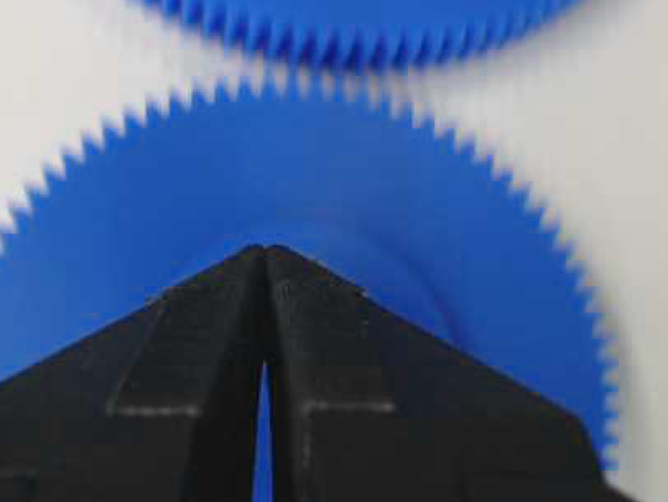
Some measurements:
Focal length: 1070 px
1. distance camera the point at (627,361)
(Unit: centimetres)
23.9 centimetres
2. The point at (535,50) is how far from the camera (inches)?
10.0 inches
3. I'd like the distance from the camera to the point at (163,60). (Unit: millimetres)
235 millimetres
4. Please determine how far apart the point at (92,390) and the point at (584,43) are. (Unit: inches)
7.7 inches
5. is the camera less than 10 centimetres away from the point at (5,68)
no
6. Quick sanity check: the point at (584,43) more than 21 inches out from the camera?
no
